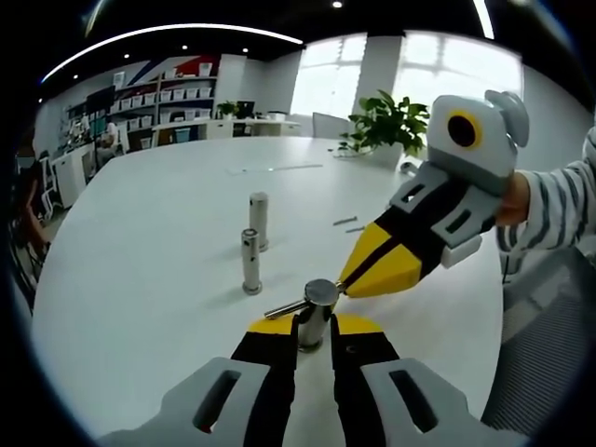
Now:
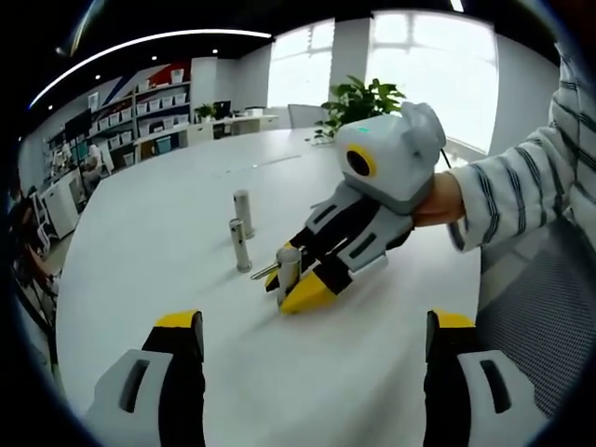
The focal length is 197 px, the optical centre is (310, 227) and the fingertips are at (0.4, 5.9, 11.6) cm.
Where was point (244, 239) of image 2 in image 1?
[258, 254]
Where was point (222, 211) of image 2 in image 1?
[232, 214]
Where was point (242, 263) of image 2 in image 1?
[250, 282]
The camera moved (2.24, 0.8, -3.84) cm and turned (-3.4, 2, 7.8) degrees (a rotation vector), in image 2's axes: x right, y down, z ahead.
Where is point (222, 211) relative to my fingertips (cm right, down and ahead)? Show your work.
In image 1: (232, 214)
Lens distortion: small
Corrected for the turn = (232, 214) rotated by (3.4, -2, -7.8) degrees = (222, 213)
Disparity in y = 213 − 211 = 2 px, too small to triangulate
Estimated depth ≈ 31.4 cm
Right of the camera ≈ -15.3 cm
Down from the camera ≈ -2.7 cm
From the fingertips = (right, down, depth) − fingertips = (-15.3, -2.7, 31.4) − (0.4, 5.9, 11.6) = (-15.7, -8.6, 19.8) cm
Between the fingers? no
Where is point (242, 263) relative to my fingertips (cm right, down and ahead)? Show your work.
In image 1: (250, 282)
Lens distortion: too large to triangulate
Estimated depth ≈ 20.4 cm
Right of the camera ≈ -7.5 cm
Down from the camera ≈ 3.9 cm
From the fingertips = (right, down, depth) − fingertips = (-7.5, 3.9, 20.4) − (0.4, 5.9, 11.6) = (-7.9, -2.0, 8.8) cm
Between the fingers? no
